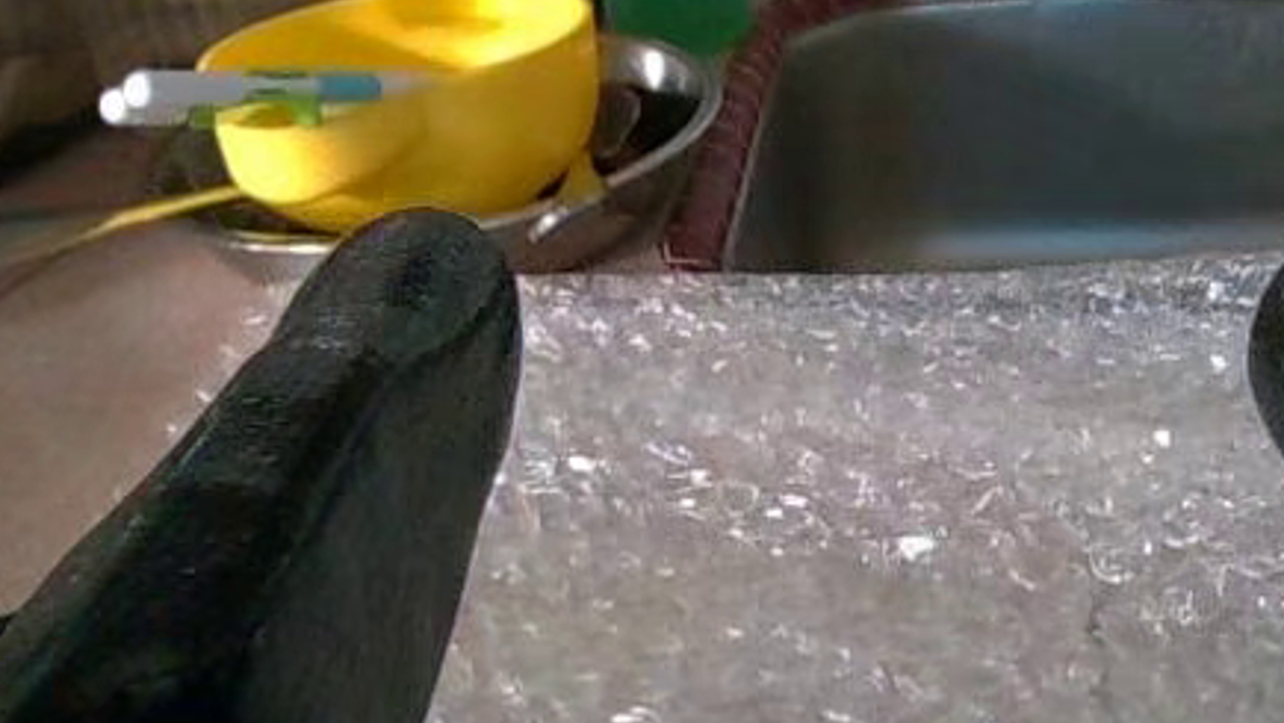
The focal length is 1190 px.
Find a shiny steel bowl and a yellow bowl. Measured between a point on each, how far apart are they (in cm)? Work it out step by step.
Shiny steel bowl: pixel (550, 234), depth ~ 30.3 cm
Yellow bowl: pixel (476, 140), depth ~ 30.4 cm
Gap across the image ~ 3.1 cm
Depth gap = 30.4 - 30.3 = 0.1 cm
Distance = sqrt(gap across the image**2 + depth gap**2) = sqrt(3.1**2 + 0.1**2) = 3.1 cm
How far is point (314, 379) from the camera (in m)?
0.07
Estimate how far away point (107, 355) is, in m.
0.30
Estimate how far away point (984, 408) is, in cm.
22.5
